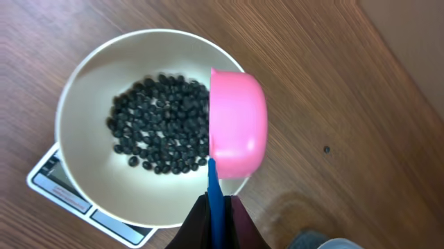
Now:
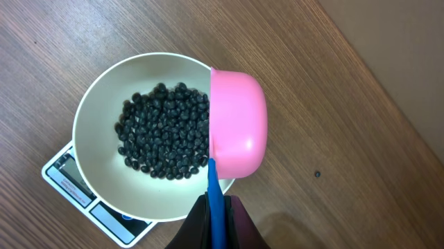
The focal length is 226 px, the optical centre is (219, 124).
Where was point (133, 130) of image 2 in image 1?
[128, 124]
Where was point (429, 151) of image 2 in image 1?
[435, 115]
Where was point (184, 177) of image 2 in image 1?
[191, 170]
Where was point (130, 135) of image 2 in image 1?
[126, 130]
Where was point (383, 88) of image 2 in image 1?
[391, 52]
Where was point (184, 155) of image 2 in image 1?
[189, 146]
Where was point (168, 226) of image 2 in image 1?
hidden
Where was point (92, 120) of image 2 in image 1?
[78, 120]
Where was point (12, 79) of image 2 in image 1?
out of view
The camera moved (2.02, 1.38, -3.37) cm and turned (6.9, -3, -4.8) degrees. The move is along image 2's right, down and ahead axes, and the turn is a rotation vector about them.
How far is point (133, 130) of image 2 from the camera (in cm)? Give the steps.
Match in image 1: (128, 124)
Lens distortion: small
With the camera's turn undone = (128, 124) rotated by (-6.9, 3, 4.8) degrees = (140, 144)
Shift in y = 144 - 130 = 14 px
Pixels from centre = 144 - 124 = 20 px
Depth = (focal length * move down - pixels from centre * move ahead) / shift = (226 * 1.38 - 20 * (-3.37)) / 14 = (311.88 - (-67.4)) / 14 = 379.28 / 14 = 27.1 cm
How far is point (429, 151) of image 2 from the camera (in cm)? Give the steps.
Match in image 1: (435, 115)
Lens distortion: small
With the camera's turn undone = (435, 115) rotated by (-6.9, 3, 4.8) degrees = (459, 162)
Shift in x = 459 - 429 = 30 px
Pixels from centre = 459 - 219 = 240 px
Depth = (focal length * move right - pixels from centre * move ahead) / shift = (226 * 2.02 - 240 * (-3.37)) / 30 = (456.52 - (-808.8)) / 30 = 1265.32 / 30 = 42.2 cm
